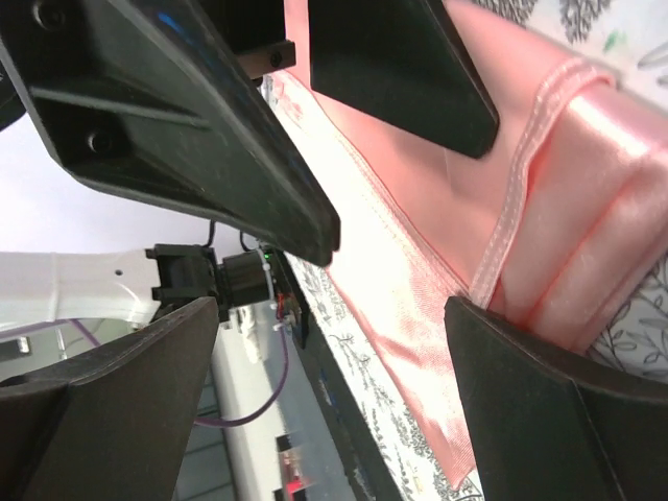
1. Which is closest to the camera between the surface at column 296, row 42 and the surface at column 585, row 430?
The surface at column 585, row 430
2. What's the z-distance of the surface at column 642, row 17 from the camera? (Unit: inches)
About 3.1 in
3. Estimate the camera's range to the surface at column 313, row 323. (Unit: inches)
About 15.6 in
4. is the surface at column 49, row 206 nearer to camera compared to the surface at column 540, row 375
No
5. Estimate the true distance between the surface at column 540, row 375 and the surface at column 585, row 430. (Unit: inches)
About 0.6 in
6. From this vantage point, how far off is the surface at column 521, row 299? (Unit: inches)
About 4.4 in
